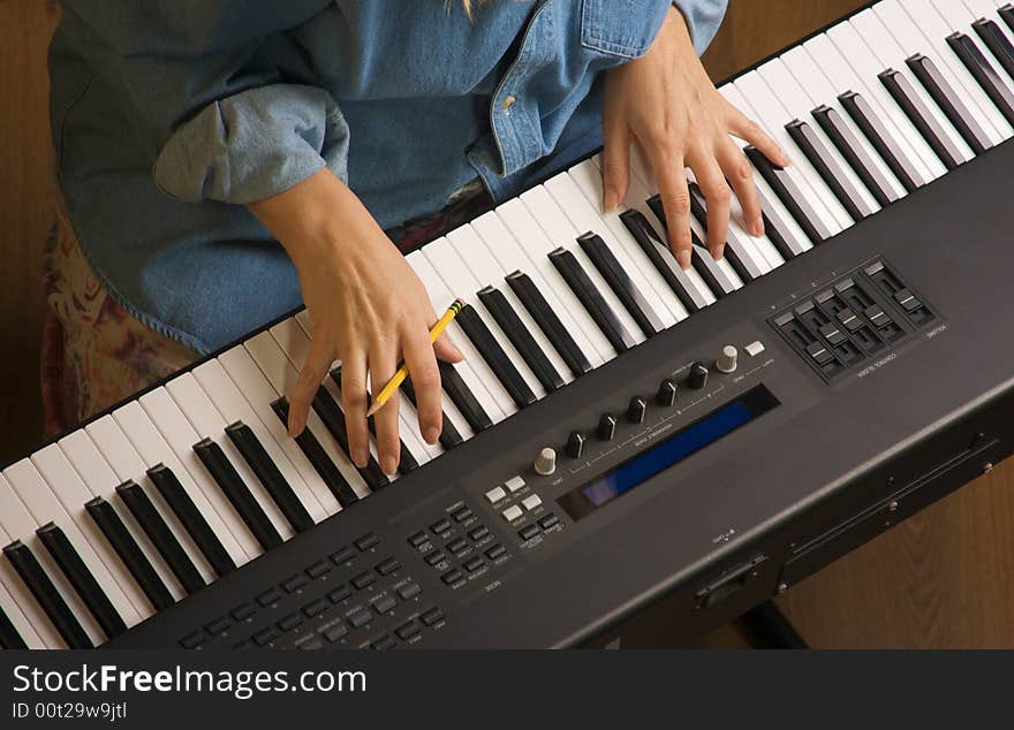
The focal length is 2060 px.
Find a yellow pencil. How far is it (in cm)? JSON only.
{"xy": [405, 370], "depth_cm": 148.8}
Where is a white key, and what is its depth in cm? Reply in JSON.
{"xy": [85, 531], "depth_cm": 146.2}
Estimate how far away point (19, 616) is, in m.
1.446
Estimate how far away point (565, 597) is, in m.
1.426
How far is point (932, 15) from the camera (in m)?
1.630
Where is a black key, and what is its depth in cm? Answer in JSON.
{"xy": [191, 518], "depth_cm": 146.1}
